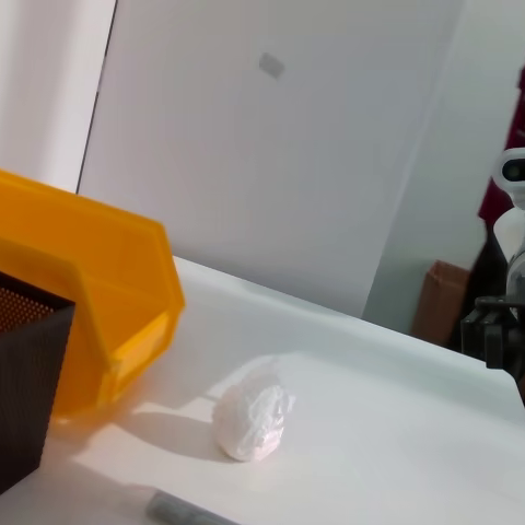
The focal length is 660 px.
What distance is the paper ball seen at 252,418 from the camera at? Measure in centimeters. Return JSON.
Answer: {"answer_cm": 47.6}
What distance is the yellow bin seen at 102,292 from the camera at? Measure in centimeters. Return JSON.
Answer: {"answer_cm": 53.7}
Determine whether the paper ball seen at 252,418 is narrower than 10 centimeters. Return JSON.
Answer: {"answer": true}
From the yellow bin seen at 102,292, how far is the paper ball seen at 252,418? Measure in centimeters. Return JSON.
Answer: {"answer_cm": 16.6}
